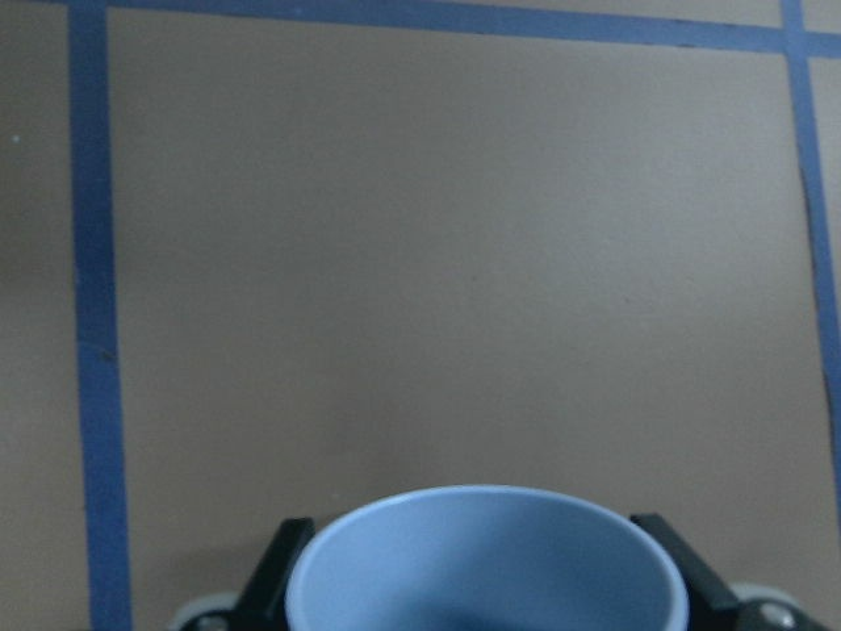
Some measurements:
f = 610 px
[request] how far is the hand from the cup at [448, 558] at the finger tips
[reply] Approx. 0.7 cm
